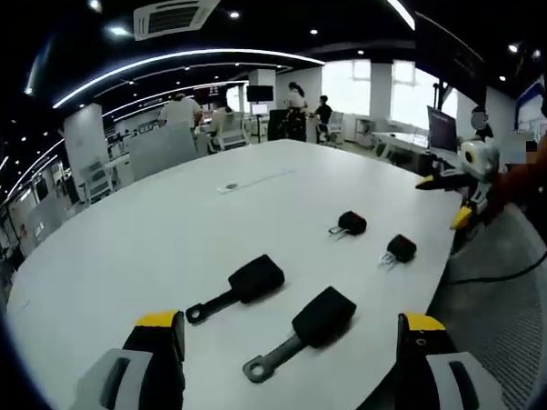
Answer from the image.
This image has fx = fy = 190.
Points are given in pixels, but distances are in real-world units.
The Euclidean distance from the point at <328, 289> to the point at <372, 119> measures 5261 mm.
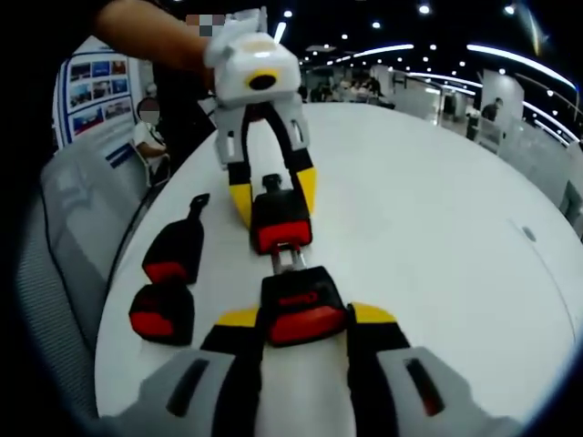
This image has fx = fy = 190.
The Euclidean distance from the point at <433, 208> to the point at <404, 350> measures 218 mm.
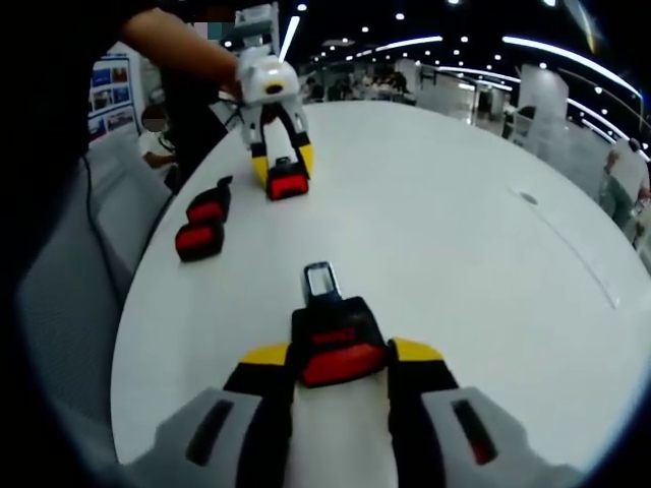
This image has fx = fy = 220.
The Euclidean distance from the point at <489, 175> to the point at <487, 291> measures 307 mm.
